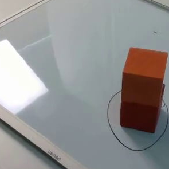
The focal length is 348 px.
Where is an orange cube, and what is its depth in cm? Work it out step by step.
Location: (144, 76)
Edge pixels: (139, 103), (147, 50)
Size in the image = √((147 − 139)² + (103 − 50)²) = 54 px
True size ≈ 6.8 cm
Depth = focal length × true size / size in the image = 348 × 6.8 / 54 = 43.8 cm
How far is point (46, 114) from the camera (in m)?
0.500
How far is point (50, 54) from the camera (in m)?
0.592
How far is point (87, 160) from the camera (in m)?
0.450
